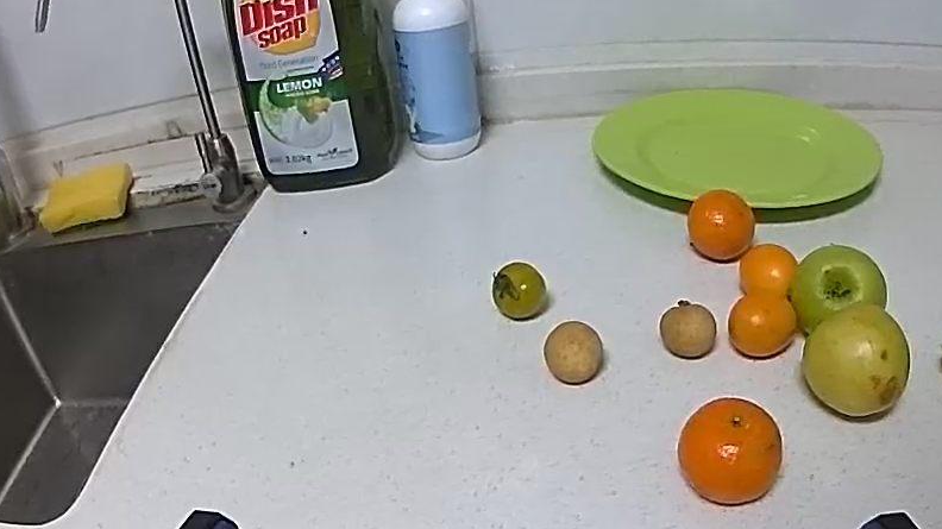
(1) Raising the minimum range of a depth filter until one of the dish soap bottle at column 308, row 37 or the big orange at column 724, row 449 is dropped, which goes first?
Solution: the big orange
(2) For someone opposite the camera, to bring the green apple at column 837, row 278 closer to the dish soap bottle at column 308, row 37, should I say move it to your left or right?
Solution: right
(3) If a background remover erased everything farther away than the nearer of the big orange at column 724, row 449 and the dish soap bottle at column 308, row 37, would the big orange at column 724, row 449 survive?
Solution: yes
(4) If the green apple must leave the photo by the nearest side, which way does it travel, right or left?
Solution: right
(5) Were this image turned on its side clockwise, would the big orange at column 724, row 449 be shown above or below the dish soap bottle at column 308, row 37?
Solution: below
